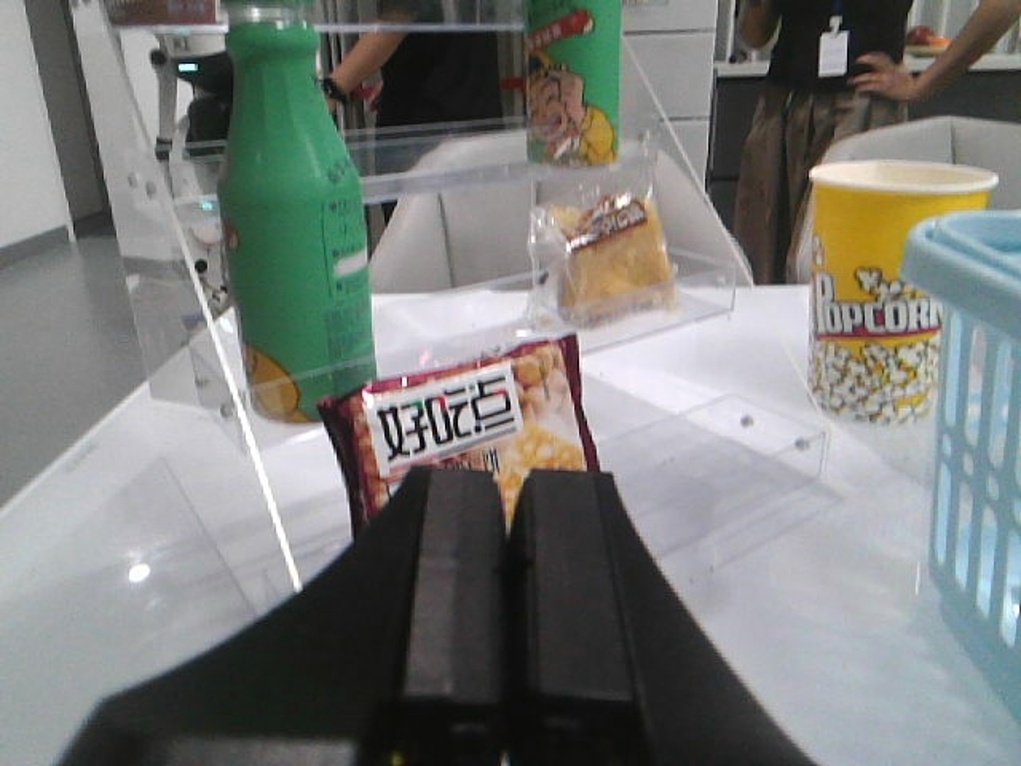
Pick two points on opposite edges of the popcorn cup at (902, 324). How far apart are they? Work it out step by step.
True span ≈ 19.5 cm
Endpoints: (902, 422), (904, 162)
Span in the image = √((904 - 902)² + (422 - 162)²) = 260 px
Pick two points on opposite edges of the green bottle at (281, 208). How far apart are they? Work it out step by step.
True span ≈ 6.2 cm
Endpoints: (222, 215), (360, 201)
Span in the image = √((360 - 222)² + (215 - 201)²) = 139 px
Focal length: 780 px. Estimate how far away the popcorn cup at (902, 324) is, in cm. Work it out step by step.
Distance from the camera = focal length · true span / span in the image = 780 · 19.5 / 260 = 58.5 cm
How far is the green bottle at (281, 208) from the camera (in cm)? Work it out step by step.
Distance from the camera = focal length · true span / span in the image = 780 · 6.2 / 139 = 34.8 cm
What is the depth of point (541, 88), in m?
0.53
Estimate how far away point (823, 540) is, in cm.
45.6
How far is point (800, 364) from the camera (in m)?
0.70
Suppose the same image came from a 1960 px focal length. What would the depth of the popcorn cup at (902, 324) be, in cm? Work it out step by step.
Distance from the camera = focal length · true span / span in the image = 1960 · 19.5 / 260 = 147.0 cm
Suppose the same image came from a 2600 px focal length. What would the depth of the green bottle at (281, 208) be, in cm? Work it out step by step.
Distance from the camera = focal length · true span / span in the image = 2600 · 6.2 / 139 = 116.0 cm
